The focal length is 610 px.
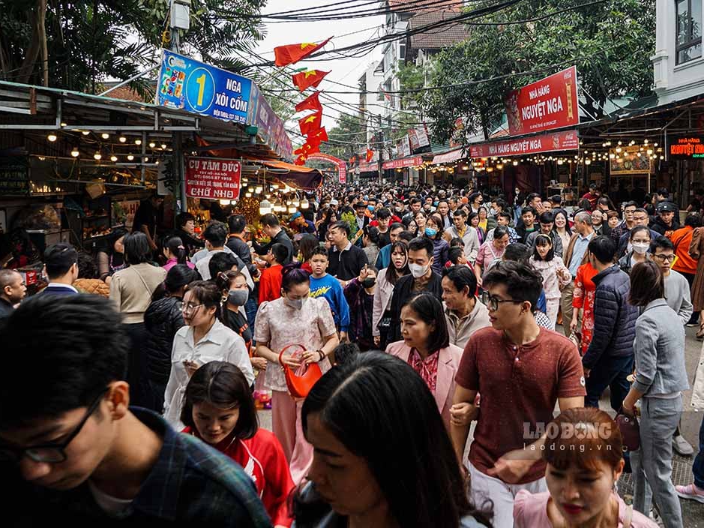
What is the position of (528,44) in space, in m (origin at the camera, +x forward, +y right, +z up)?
(20.77, 6.07, 7.55)

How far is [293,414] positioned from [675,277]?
3890 millimetres

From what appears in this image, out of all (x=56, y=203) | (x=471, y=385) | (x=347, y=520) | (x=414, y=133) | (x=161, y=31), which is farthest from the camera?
(x=414, y=133)

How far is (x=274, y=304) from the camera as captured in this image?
4.92m

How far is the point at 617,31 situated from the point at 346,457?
21677 millimetres

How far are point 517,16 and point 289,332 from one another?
20223mm

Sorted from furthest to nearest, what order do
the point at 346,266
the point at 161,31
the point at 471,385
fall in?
1. the point at 161,31
2. the point at 346,266
3. the point at 471,385

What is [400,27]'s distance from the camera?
62.4 meters

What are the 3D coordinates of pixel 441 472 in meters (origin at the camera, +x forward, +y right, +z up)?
(1.67, 0.25, -0.58)

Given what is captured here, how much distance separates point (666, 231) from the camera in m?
10.5

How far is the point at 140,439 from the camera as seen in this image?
1474 mm

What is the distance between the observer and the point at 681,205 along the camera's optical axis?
19.4 meters

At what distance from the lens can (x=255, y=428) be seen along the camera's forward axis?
2.94 metres

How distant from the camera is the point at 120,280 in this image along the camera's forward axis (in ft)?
17.7

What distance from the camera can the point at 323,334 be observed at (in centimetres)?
498

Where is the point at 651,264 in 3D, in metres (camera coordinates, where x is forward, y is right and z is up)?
(4.14, 2.07, 0.00)

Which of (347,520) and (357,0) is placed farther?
(357,0)

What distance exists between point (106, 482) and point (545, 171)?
29.2 meters

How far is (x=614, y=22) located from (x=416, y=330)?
19849 mm

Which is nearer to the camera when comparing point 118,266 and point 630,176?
point 118,266

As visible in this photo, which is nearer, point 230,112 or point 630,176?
point 230,112

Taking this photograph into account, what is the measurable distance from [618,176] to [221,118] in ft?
62.6

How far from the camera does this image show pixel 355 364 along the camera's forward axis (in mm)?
1750
